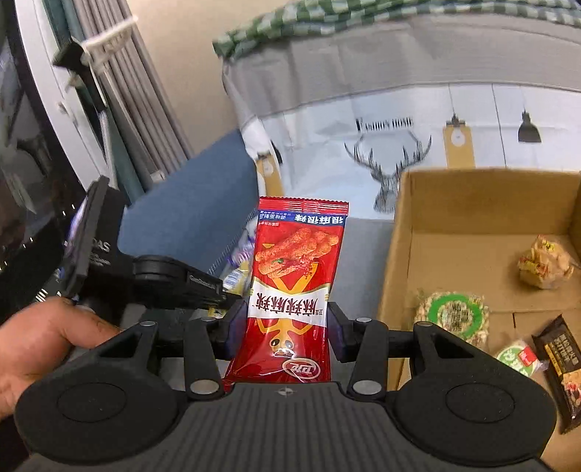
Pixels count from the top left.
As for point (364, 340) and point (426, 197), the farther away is point (426, 197).
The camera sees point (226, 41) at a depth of 516 mm.
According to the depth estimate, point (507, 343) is 201 mm from the camera.
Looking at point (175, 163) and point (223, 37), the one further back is point (175, 163).
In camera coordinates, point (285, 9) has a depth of 485 mm.
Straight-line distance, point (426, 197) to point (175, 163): 892 mm.
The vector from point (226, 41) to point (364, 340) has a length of 678 mm.
